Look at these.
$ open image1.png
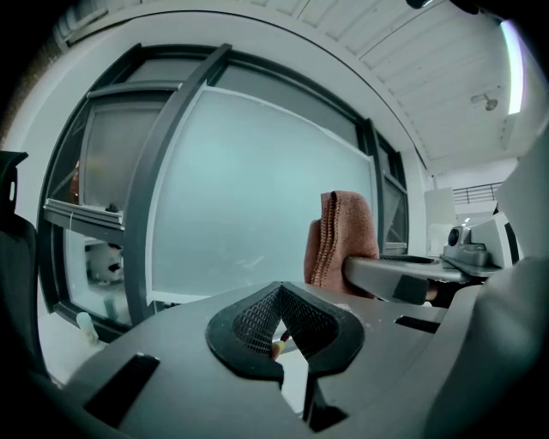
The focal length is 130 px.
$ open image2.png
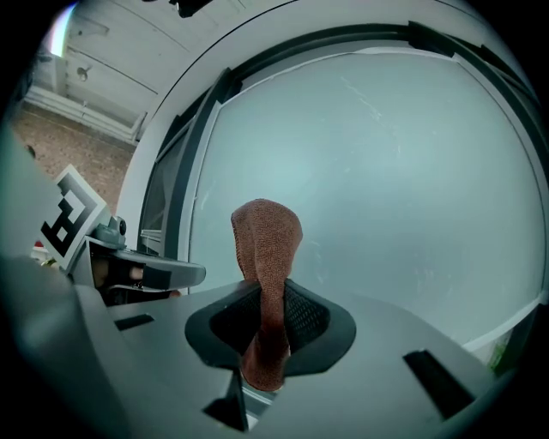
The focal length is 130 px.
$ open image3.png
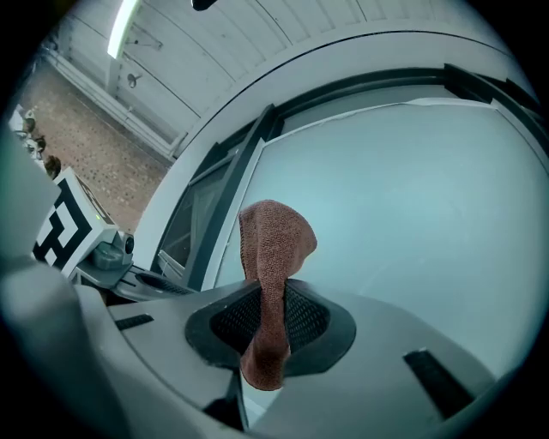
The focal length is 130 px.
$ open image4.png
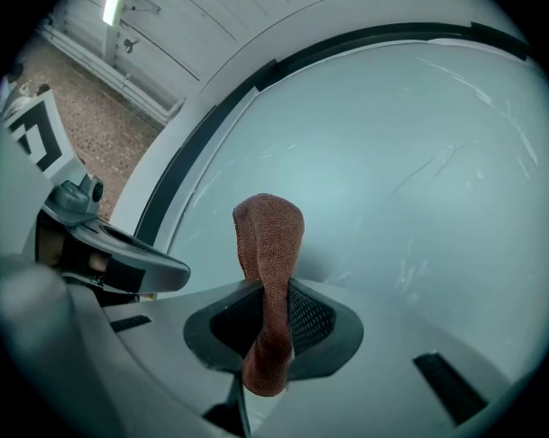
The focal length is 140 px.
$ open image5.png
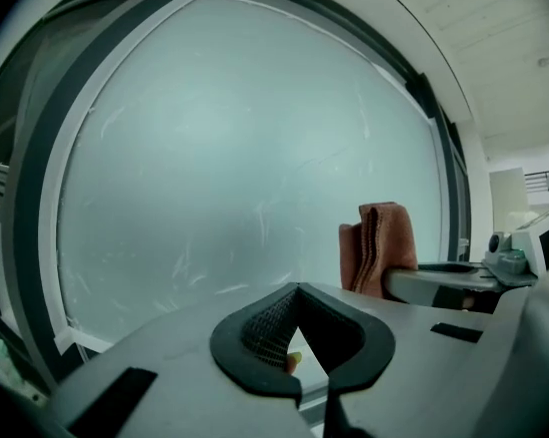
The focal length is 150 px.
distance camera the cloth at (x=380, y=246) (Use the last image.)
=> 117 mm
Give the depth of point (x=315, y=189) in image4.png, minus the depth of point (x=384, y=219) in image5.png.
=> 42 mm
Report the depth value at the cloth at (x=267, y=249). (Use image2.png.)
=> 98 mm
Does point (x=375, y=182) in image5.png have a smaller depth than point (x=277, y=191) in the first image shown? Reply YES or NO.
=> YES
